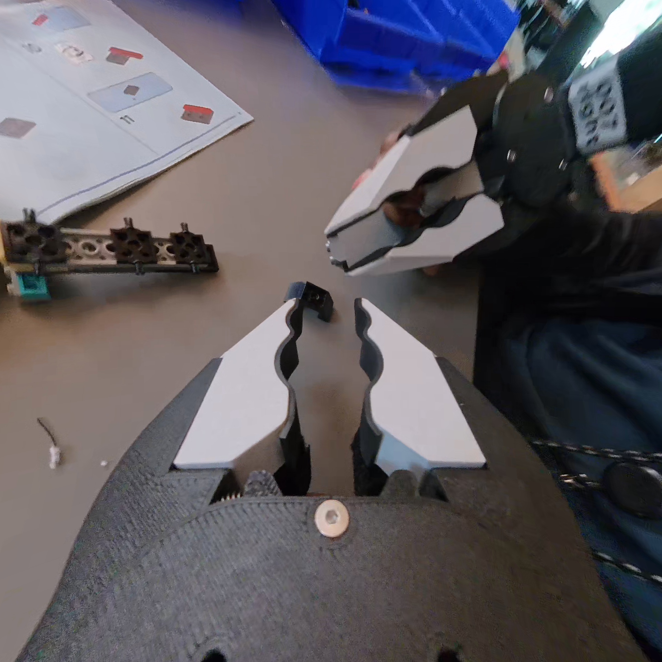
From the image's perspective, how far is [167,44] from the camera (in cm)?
22.0

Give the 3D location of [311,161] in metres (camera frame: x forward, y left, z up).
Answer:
(0.245, 0.017, 0.150)

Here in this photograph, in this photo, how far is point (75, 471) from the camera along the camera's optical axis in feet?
0.355

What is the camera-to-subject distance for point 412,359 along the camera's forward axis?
3.65 inches

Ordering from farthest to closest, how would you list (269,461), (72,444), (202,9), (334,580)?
(202,9) > (72,444) > (269,461) > (334,580)

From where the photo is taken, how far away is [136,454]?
65 millimetres

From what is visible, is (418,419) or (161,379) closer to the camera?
(418,419)

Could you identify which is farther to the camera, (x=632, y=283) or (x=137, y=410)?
(x=632, y=283)

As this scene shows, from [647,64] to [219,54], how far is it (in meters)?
0.294

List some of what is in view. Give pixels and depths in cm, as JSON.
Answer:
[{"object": "small white scrap", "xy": [53, 457], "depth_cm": 10.6}, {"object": "small black brick", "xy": [312, 299], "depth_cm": 17.6}, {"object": "long dark part-built beam", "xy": [107, 250], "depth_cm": 12.6}, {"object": "grey table", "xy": [250, 200], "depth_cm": 19.9}]

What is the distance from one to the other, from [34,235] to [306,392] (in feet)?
0.450

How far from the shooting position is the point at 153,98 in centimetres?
19.2

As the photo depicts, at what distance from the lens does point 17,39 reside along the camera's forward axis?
0.536ft

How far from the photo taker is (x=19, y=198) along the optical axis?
0.129 metres

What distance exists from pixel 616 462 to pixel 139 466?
276 mm

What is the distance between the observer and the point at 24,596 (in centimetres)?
9.2

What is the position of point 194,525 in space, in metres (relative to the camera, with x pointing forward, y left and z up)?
(0.049, 0.024, -0.035)

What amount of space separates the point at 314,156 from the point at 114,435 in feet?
0.831
